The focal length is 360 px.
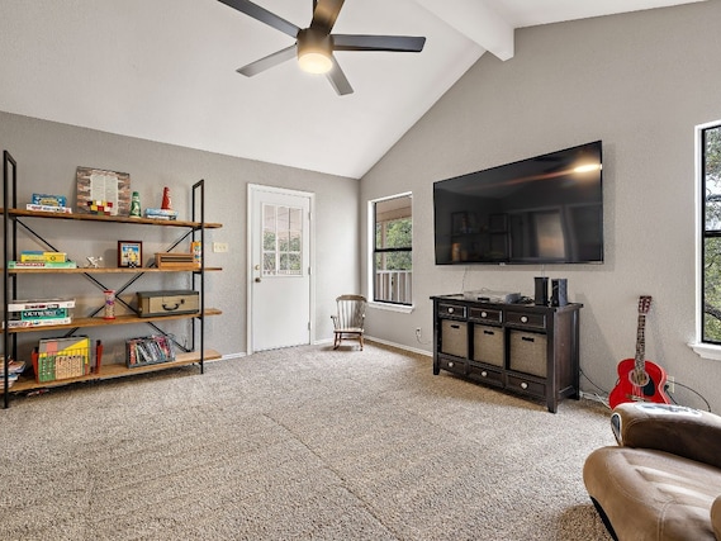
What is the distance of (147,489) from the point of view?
1.81 meters

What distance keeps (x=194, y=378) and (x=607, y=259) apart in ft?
12.6

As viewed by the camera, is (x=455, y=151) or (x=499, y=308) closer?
(x=499, y=308)

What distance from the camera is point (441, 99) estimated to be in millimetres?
4213

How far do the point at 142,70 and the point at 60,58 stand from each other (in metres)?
0.56

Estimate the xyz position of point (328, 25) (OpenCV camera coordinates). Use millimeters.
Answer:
(-187, -1452, 2166)

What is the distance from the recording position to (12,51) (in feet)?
9.09

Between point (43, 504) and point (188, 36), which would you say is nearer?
point (43, 504)

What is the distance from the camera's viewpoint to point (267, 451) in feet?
7.14

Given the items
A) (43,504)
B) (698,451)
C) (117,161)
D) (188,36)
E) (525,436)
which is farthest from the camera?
(117,161)

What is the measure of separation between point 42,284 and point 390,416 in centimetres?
333

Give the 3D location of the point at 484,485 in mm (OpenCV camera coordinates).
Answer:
(625, 1083, 1833)

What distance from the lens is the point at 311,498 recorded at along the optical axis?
174 centimetres

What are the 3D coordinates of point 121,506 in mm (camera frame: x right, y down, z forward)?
(-1106, 1089, 1688)

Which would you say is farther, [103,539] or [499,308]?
[499,308]

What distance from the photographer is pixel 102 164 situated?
3597 mm

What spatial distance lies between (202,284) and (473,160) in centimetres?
309

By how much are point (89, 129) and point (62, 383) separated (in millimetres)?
2355

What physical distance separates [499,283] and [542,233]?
0.70 m

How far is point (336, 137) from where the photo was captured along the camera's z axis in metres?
4.49

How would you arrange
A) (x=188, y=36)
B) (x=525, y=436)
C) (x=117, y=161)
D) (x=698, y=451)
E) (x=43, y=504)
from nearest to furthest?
(x=698, y=451) < (x=43, y=504) < (x=525, y=436) < (x=188, y=36) < (x=117, y=161)

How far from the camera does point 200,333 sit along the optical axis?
404 cm

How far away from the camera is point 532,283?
3364mm
